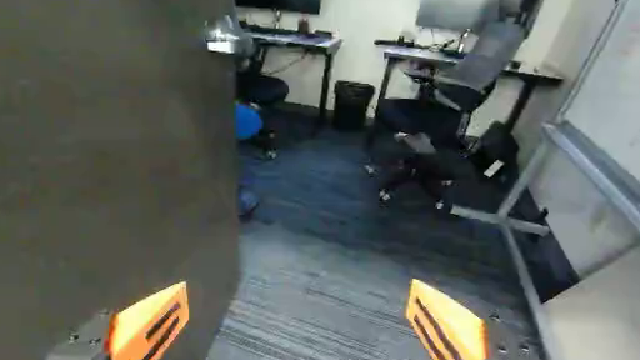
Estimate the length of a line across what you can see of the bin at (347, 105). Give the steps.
Actual size: about 29.6 cm
Edge pixels: (335, 105), (366, 107)
Size in pixels = sqrt((366 - 335)^2 + (107 - 105)^2) = 31 px
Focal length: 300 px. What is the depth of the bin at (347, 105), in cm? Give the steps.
Depth = focal length * actual size / size in pixels = 300 * 29.6 / 31 = 286.5 cm
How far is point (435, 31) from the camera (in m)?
2.479
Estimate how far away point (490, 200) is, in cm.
211.5
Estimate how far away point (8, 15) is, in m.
0.288
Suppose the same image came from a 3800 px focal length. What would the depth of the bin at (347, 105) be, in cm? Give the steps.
Depth = focal length * actual size / size in pixels = 3800 * 29.6 / 31 = 3628.4 cm
